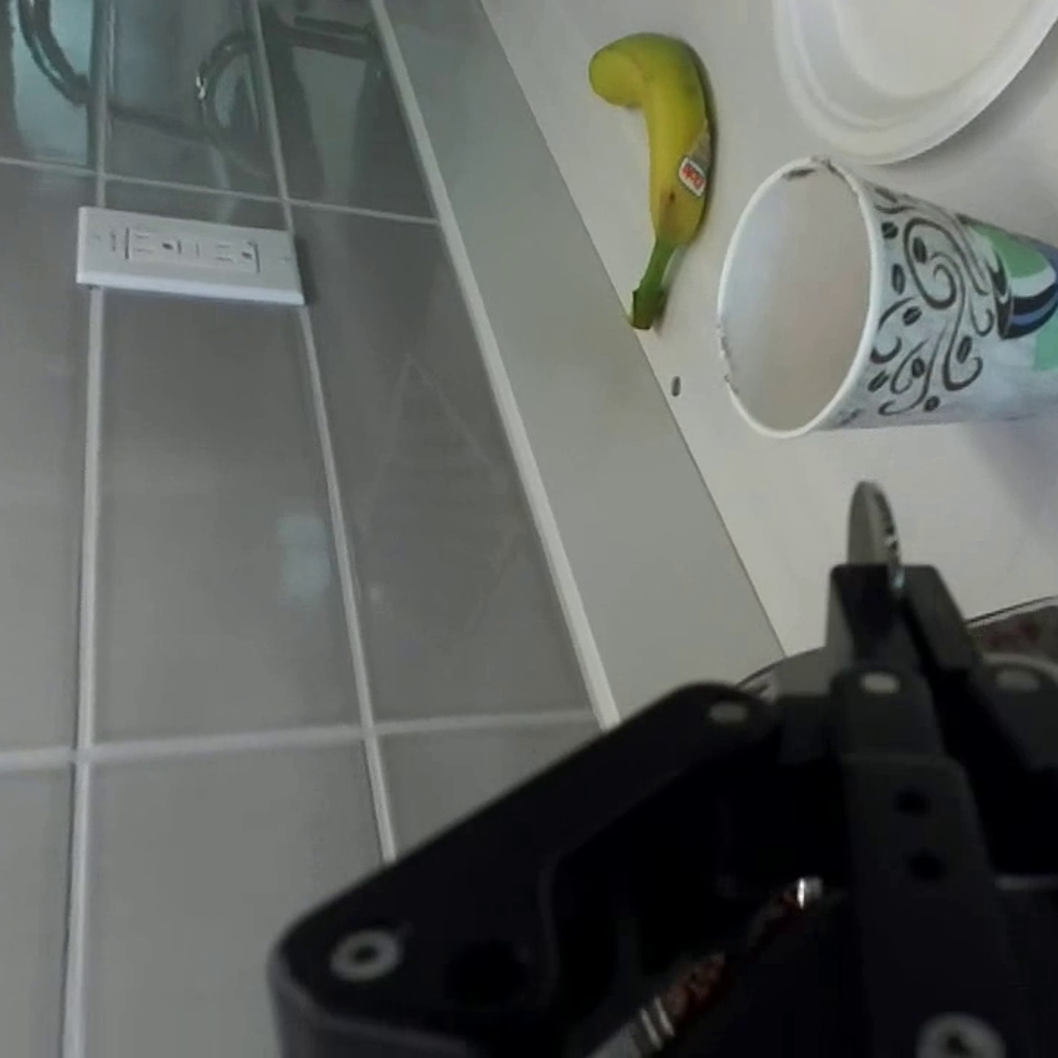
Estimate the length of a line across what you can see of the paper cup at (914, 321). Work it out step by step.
Physical size ≈ 7.0 cm
Edges: (903, 194), (923, 422)
Apparent size = √((923 − 903)² + (422 − 194)²) = 229 px
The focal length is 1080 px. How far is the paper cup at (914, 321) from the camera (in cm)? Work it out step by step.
Depth = focal length × physical size ÷ apparent size = 1080 × 7.0 ÷ 229 = 33.0 cm
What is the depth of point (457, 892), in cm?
9.3
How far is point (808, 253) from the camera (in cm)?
35.9
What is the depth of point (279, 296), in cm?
61.5
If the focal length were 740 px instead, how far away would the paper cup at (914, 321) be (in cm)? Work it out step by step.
Depth = focal length × physical size ÷ apparent size = 740 × 7.0 ÷ 229 = 22.6 cm
